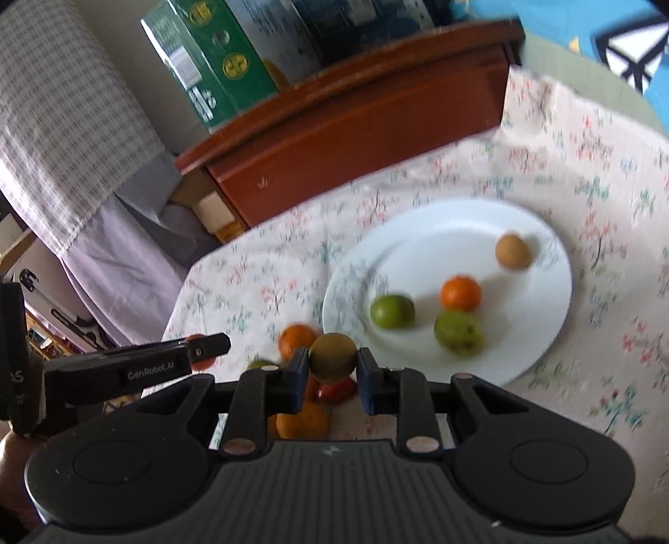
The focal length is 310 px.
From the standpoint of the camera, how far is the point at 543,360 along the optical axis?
161 millimetres

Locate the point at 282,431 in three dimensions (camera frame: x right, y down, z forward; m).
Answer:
(-0.033, 0.101, 0.192)

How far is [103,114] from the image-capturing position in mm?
443

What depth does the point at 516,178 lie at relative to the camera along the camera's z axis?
0.921 ft

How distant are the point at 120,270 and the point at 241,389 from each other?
2.058ft

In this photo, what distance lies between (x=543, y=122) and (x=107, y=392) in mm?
467

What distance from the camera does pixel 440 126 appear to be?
346 millimetres

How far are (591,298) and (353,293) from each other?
199 millimetres

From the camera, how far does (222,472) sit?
4.7 cm

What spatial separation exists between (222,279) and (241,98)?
0.811 ft

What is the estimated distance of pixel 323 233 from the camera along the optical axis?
0.380 metres

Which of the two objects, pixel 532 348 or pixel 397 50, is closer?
pixel 532 348

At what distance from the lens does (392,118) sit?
13.50 inches

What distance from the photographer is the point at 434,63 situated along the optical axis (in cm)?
28.6

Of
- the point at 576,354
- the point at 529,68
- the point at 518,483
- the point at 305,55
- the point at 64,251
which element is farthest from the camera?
the point at 64,251

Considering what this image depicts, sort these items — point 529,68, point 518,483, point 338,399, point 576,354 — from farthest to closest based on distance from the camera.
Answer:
point 529,68 → point 338,399 → point 576,354 → point 518,483

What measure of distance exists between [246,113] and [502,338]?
0.353m

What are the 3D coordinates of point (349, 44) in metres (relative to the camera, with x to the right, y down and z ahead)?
(0.036, -0.446, 0.463)

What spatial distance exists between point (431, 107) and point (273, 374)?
1.201ft

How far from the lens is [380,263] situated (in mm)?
289

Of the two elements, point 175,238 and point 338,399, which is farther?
point 175,238

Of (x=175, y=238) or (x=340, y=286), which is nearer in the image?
(x=340, y=286)

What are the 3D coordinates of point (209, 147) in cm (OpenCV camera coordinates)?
(-15.7, -17.4, 35.5)
